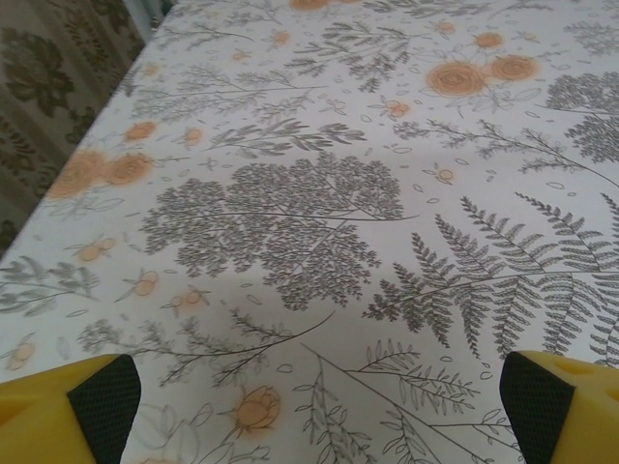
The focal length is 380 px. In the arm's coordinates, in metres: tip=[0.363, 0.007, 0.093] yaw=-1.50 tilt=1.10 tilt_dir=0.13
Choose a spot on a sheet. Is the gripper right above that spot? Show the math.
Sheet: at (327, 205)
Where the gripper would land: (340, 427)
Offset right in the picture ≈ -0.002 m
Offset up in the picture ≈ 0.118 m
Picture right, in the arm's axes = (cos(yaw), sin(yaw)) = (cos(-1.50), sin(-1.50)) = (0.071, -0.997)
Picture up, in the arm's axes = (-sin(yaw), cos(yaw)) = (0.997, 0.071)
Move = offset right × picture right + offset up × picture up = -0.002 × (0.071, -0.997) + 0.118 × (0.997, 0.071) = (0.118, 0.010) m
Target = tip + move = (0.363, 0.007) + (0.118, 0.010) = (0.481, 0.017) m
Length of the move = √(0.118² + 0.010²) = 0.118 m
Lined up (within 0.02 m)? 0.118 ≥ 0.02, so no
